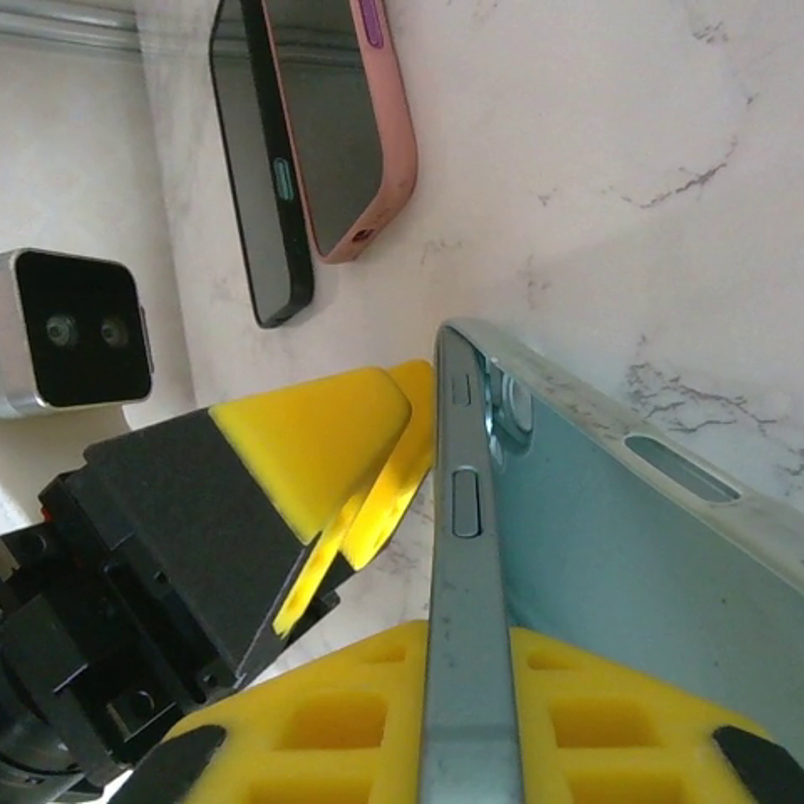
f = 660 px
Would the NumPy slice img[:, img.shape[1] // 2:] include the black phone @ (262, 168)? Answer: No.
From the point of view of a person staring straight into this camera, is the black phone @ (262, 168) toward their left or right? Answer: Right.
